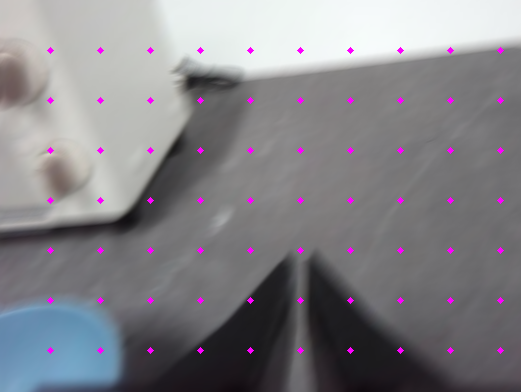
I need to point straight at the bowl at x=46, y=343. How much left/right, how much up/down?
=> Left: 0.140 m, then down: 0.104 m.
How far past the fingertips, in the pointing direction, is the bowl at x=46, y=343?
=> 0.080 m.
